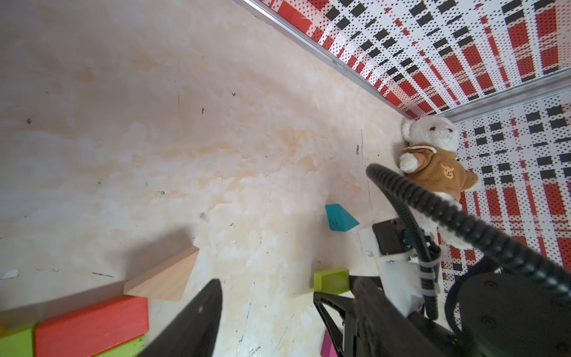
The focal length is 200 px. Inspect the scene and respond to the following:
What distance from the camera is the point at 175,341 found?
0.060 meters

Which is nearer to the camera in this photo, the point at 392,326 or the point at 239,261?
the point at 392,326

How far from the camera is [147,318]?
0.530ft

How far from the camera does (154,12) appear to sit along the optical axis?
215 millimetres

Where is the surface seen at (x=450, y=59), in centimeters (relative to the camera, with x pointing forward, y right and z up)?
(45.6, 36.8, 25.0)

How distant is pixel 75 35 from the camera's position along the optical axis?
0.568ft

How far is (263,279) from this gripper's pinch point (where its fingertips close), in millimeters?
165

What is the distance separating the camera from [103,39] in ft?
0.606

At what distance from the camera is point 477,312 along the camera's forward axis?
4.88 inches

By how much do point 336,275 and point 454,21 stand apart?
18.81 inches

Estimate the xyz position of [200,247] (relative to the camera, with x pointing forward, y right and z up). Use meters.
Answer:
(0.207, -0.090, -0.069)

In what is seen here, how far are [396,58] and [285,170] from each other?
1.303 ft

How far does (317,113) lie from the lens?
350mm

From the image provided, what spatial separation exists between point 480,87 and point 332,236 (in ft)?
1.877

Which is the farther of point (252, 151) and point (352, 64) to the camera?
point (352, 64)

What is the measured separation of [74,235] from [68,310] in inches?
1.98

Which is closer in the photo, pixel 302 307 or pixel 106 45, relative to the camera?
pixel 106 45

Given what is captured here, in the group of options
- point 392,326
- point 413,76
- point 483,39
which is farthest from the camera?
point 413,76

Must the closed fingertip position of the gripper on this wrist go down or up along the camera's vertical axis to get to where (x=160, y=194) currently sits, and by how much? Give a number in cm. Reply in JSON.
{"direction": "up", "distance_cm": 3.5}

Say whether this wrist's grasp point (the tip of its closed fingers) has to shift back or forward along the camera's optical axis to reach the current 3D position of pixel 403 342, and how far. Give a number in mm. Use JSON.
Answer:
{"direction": "back", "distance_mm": 35}

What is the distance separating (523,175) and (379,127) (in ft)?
1.296

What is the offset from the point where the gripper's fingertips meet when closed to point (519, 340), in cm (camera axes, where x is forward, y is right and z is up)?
(1.2, 12.4, -3.2)

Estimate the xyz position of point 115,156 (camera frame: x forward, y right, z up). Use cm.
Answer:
(17.7, -15.3, 1.6)

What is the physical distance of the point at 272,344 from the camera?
23.8cm

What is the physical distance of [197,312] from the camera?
2.82 inches

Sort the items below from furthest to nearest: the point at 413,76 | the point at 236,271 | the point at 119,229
the point at 413,76 → the point at 236,271 → the point at 119,229

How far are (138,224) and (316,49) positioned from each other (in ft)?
1.283
